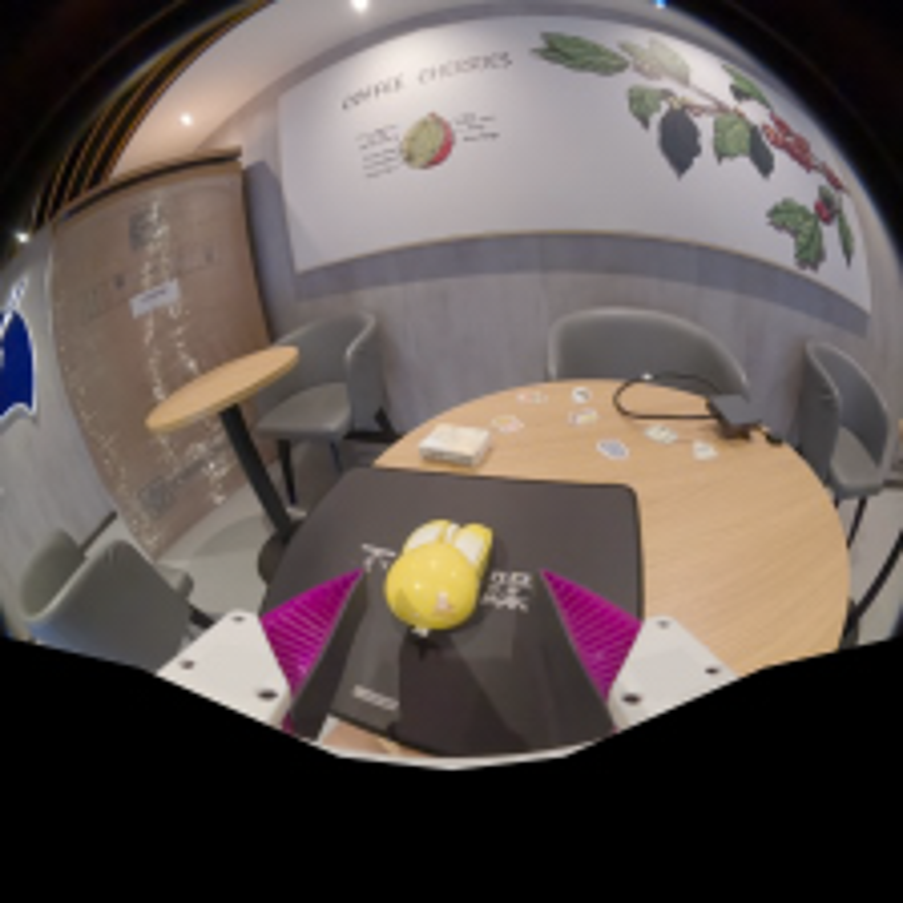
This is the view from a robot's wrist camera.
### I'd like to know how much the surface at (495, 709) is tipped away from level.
1°

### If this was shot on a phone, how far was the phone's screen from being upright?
33°

